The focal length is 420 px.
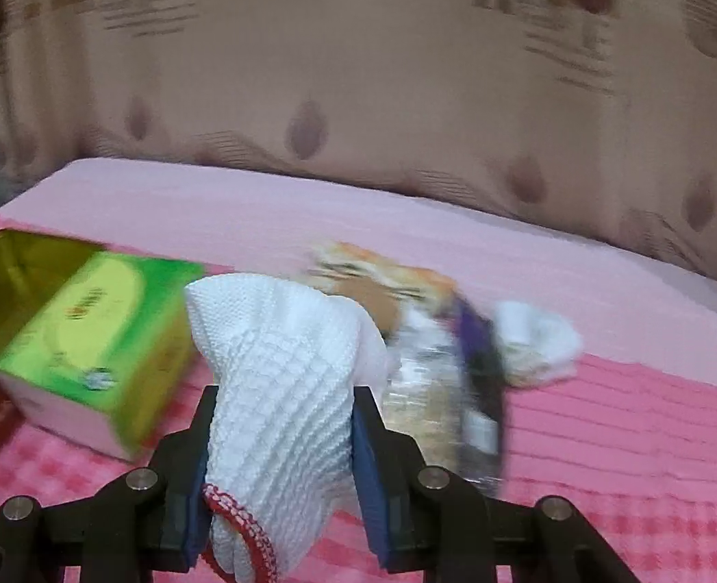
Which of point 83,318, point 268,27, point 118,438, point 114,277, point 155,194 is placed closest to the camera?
point 118,438

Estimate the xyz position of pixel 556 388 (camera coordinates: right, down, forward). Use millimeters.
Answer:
(155, 73, 297)

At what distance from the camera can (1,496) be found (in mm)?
169

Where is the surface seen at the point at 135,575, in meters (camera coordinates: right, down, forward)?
(-0.033, 0.046, 0.050)

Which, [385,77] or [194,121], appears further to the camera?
[194,121]

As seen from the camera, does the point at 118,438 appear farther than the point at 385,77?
No

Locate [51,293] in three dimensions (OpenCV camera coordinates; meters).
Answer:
(-0.292, 0.003, 0.327)

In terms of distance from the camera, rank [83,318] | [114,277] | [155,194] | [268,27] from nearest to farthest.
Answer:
1. [83,318]
2. [114,277]
3. [268,27]
4. [155,194]

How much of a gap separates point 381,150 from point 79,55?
1.698ft

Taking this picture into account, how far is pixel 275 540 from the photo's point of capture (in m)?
0.09

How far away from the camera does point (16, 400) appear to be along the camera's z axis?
0.657 feet

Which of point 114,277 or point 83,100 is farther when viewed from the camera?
point 83,100

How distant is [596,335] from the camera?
13.69 inches

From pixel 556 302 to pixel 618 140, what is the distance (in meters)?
0.20

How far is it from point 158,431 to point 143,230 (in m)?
0.27

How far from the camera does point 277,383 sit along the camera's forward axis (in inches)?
4.25

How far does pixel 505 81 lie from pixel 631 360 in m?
0.31

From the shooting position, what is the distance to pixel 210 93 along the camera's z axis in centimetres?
50.8

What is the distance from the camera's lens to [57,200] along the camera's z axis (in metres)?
0.48

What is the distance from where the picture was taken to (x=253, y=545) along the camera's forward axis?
8.0 cm

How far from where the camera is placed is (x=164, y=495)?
0.07 m

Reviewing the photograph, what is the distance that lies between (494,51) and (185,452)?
18.46 inches

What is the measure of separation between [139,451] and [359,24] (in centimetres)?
46.7
